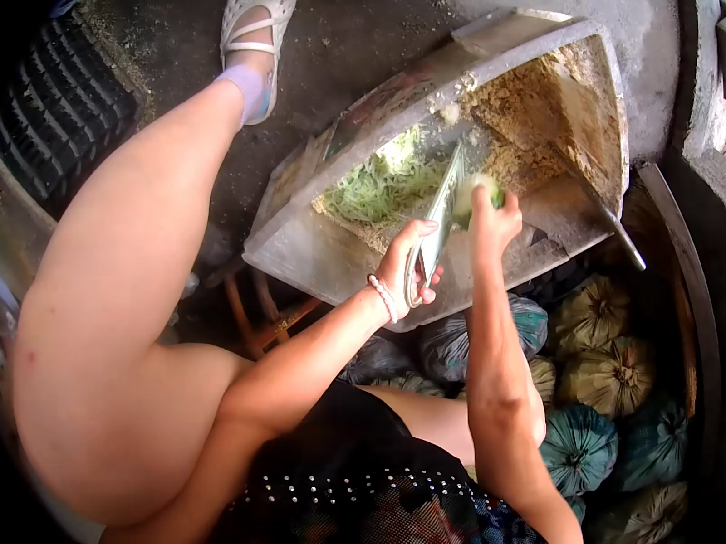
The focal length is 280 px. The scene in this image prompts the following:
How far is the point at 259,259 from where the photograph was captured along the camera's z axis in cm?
34.9

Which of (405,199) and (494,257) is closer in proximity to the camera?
(494,257)

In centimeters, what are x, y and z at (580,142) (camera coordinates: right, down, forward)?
(34.0, -20.8, 30.7)

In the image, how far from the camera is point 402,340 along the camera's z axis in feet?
3.28

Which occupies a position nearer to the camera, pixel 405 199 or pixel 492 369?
pixel 492 369

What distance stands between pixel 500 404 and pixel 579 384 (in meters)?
0.62

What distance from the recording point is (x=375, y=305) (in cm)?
29.3

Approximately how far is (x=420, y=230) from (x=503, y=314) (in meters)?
0.15

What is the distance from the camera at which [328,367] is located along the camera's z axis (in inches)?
10.43

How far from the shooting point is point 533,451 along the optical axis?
20.0cm

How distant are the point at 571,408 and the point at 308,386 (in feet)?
2.61

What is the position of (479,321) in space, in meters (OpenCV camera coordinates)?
(0.145, 0.064, 0.326)

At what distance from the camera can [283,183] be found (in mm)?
391

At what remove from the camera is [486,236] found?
316 millimetres

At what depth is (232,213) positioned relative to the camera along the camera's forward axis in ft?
1.69

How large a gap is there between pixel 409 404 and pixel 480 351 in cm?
15.1

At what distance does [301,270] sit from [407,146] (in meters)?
0.24

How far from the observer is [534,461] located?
185mm

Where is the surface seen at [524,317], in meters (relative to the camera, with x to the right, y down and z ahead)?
(0.461, 0.137, 0.698)

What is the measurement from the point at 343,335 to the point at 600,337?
87.9cm
